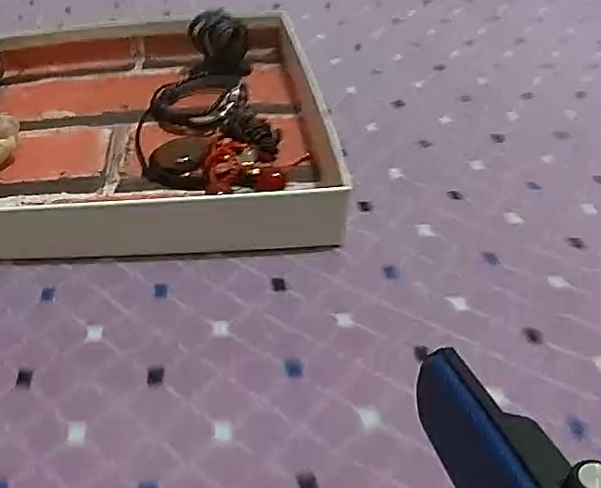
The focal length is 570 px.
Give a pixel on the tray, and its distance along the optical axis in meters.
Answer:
(64, 239), 0.252 meters

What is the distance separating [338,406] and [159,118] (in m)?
0.231

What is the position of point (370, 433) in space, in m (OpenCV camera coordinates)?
(0.027, 0.068, 0.199)

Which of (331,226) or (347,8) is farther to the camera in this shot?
(347,8)

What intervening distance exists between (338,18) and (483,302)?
35.2cm

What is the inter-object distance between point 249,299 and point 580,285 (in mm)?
159

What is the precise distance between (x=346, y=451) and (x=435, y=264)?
0.358 ft

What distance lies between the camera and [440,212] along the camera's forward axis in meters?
0.299

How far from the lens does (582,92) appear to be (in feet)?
1.346

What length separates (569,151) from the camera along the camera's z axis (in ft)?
1.134

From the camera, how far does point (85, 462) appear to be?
18.0 centimetres

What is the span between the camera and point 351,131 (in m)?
0.360

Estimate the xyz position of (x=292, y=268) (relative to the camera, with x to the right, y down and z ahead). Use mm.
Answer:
(-4, 11, 268)

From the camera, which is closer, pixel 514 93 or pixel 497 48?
pixel 514 93

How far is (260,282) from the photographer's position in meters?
0.260

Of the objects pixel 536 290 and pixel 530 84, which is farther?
pixel 530 84

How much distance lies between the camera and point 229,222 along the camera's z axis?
26.0cm

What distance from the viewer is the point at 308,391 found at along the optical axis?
214 mm
